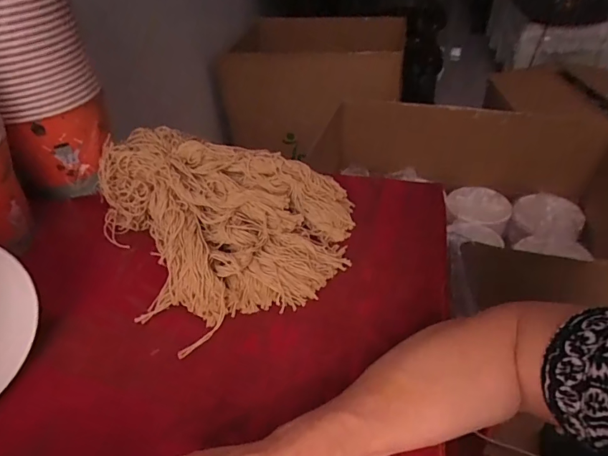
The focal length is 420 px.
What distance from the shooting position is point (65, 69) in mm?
521

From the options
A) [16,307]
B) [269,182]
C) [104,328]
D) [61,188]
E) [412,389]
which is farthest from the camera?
[61,188]

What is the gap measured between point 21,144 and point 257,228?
13.23 inches

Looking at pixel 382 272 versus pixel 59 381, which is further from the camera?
pixel 382 272

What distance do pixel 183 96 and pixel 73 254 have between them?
4.251ft

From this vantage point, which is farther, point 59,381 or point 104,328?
point 104,328

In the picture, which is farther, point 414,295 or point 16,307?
point 414,295

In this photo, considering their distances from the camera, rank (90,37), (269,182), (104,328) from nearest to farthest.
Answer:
(104,328), (269,182), (90,37)

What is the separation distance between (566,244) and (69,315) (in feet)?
3.269

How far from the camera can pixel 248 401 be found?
36.5 centimetres

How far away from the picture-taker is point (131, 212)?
52.4 centimetres

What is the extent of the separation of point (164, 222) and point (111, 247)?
0.101m

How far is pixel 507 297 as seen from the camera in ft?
2.325

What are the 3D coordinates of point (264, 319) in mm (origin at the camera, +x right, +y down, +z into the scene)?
(-41, 94, 428)

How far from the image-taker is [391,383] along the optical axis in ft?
0.992

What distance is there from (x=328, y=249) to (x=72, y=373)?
0.286 meters

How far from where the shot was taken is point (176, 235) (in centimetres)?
45.9

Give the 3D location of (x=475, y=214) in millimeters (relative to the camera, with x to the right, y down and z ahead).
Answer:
(441, -36, 1079)

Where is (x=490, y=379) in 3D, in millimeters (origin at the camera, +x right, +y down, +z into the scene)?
(136, 111, 305)

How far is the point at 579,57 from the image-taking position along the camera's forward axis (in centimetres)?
223.9

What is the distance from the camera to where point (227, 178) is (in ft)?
1.672

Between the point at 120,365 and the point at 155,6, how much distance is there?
1.317 m

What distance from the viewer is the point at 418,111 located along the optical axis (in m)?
1.087
